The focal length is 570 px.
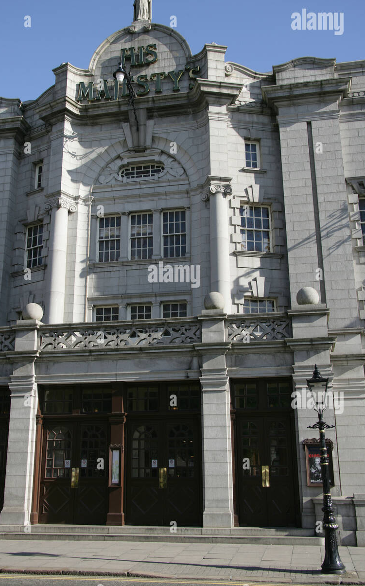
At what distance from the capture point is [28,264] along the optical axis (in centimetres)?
2718

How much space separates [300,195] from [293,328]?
8.89 meters

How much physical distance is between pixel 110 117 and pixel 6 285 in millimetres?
9462

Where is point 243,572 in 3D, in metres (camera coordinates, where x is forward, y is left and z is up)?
(12.05, -1.29, -5.93)

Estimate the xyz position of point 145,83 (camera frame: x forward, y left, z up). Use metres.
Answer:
(27.34, 1.77, 10.04)

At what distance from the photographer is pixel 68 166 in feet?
87.6

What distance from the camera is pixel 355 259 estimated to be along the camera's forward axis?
79.7 feet

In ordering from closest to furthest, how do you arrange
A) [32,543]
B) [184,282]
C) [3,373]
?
[32,543] < [3,373] < [184,282]

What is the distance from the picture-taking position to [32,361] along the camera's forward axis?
758 inches

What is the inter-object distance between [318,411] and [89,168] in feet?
56.8

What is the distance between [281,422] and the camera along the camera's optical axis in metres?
18.0

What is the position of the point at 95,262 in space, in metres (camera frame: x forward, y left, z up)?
(25.70, 3.96, 1.40)

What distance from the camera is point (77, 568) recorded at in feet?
40.2

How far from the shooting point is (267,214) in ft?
85.1

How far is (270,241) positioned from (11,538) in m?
15.7

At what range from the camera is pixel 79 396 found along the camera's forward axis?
63.0ft

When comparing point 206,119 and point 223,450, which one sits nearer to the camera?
point 223,450

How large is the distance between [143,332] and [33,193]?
1223cm

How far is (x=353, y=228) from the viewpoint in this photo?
24.6 metres

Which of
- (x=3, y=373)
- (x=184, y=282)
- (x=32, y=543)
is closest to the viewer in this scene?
(x=32, y=543)

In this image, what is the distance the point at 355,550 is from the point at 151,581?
21.9 ft

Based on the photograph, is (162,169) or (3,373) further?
(162,169)

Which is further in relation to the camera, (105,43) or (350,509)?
(105,43)
